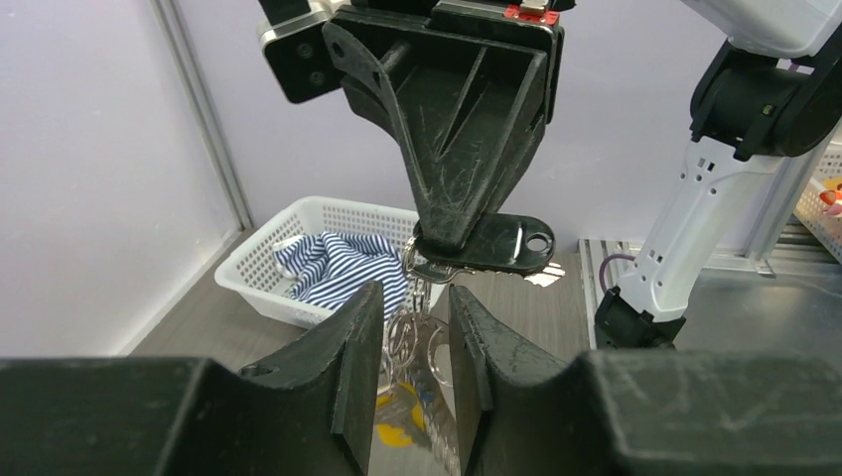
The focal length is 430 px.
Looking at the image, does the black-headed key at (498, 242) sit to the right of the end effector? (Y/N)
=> Y.
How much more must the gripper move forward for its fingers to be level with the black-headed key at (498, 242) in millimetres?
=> 8 mm.
